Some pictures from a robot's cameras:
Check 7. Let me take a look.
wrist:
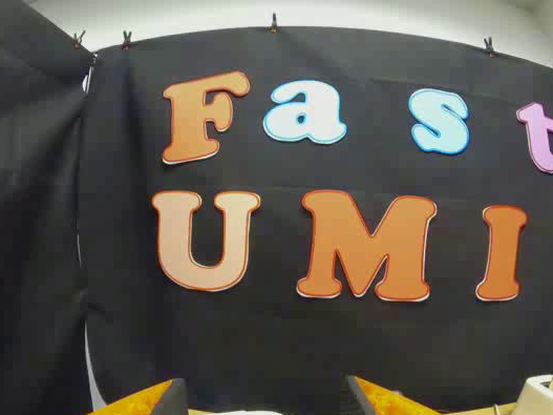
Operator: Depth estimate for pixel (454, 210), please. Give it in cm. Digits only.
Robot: 83.9
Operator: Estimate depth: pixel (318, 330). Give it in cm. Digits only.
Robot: 83.0
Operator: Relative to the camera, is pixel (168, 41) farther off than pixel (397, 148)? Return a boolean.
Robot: True
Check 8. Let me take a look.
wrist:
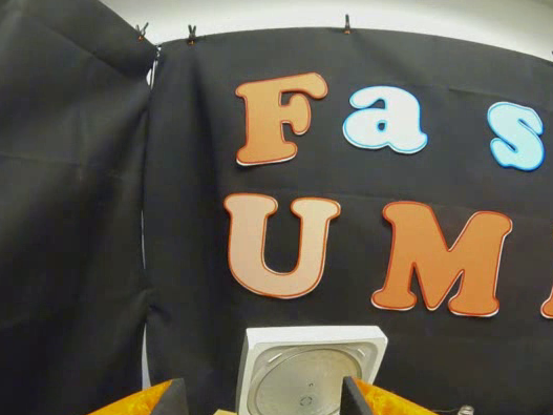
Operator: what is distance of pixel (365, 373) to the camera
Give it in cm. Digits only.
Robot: 47.5
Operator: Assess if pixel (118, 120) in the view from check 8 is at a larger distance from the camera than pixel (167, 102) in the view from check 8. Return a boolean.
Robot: False
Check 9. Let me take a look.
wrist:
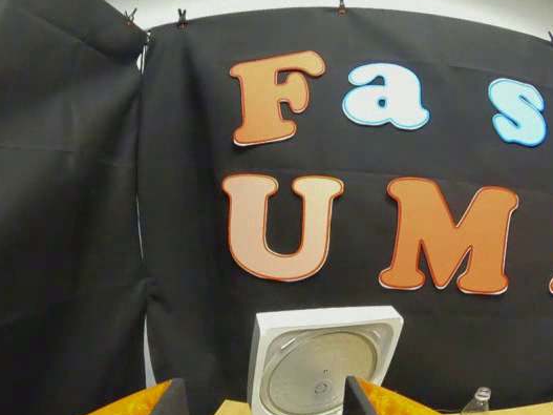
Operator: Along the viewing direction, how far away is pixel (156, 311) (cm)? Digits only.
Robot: 96.9
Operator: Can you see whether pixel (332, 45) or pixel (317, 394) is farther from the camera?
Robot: pixel (332, 45)
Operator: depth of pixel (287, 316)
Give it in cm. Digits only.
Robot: 42.6
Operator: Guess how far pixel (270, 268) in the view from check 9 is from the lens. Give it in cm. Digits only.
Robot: 88.6
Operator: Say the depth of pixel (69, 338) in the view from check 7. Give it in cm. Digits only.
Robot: 83.5
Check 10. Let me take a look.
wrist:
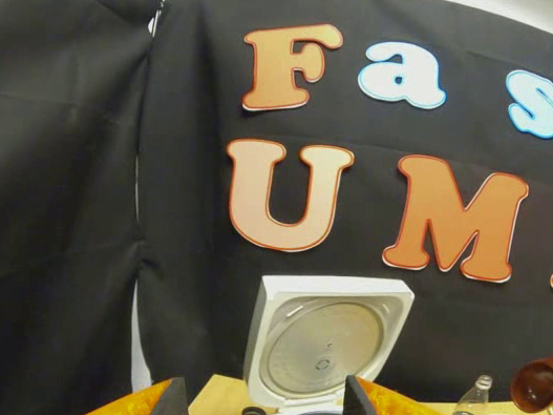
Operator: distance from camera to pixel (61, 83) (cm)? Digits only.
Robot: 62.2
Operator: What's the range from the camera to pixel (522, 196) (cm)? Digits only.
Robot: 71.3
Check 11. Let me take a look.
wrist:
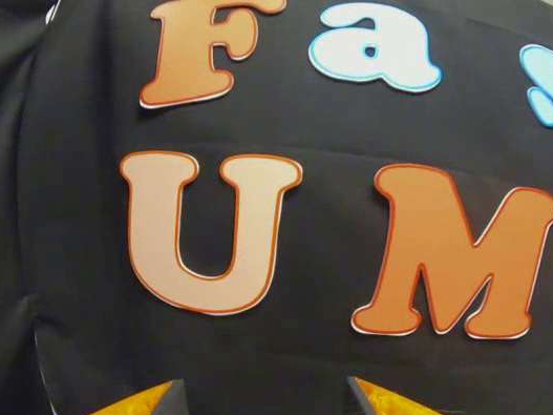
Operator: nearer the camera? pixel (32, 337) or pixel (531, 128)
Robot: pixel (531, 128)
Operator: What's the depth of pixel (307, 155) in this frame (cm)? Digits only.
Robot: 53.2
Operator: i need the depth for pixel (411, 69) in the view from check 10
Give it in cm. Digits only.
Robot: 80.3
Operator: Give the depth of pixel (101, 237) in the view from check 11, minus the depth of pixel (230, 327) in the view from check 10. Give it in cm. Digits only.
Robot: -29.9
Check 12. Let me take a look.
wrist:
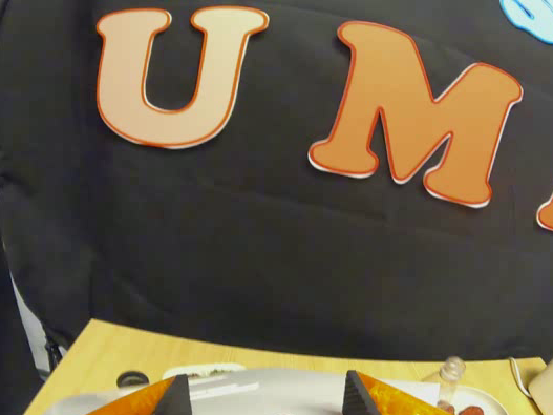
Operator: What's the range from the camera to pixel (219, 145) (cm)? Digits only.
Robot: 56.2
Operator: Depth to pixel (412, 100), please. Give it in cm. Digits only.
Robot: 50.9
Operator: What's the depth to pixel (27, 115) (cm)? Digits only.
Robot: 57.2
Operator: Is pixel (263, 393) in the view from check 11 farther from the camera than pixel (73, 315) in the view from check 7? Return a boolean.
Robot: False
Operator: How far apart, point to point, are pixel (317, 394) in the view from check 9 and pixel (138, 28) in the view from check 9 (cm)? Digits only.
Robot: 134.6
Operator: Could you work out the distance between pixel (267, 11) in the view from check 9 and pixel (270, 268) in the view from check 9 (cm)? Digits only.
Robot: 96.1
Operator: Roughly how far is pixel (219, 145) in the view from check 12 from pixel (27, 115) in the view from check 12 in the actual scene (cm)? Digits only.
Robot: 46.7
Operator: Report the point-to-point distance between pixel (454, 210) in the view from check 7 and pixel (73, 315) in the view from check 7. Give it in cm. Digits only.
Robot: 121.0
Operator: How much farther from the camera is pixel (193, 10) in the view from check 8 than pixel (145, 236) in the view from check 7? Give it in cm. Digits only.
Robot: 17.1
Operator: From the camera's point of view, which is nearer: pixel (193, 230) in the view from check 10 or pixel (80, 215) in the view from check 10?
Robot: pixel (80, 215) in the view from check 10
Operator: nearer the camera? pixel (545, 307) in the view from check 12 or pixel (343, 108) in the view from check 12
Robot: pixel (343, 108) in the view from check 12
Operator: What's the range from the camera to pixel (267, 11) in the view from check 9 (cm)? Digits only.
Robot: 97.9
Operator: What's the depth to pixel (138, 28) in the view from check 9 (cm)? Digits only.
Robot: 100.1
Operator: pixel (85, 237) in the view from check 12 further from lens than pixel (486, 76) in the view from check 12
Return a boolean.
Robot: True
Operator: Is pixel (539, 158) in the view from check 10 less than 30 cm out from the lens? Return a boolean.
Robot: False
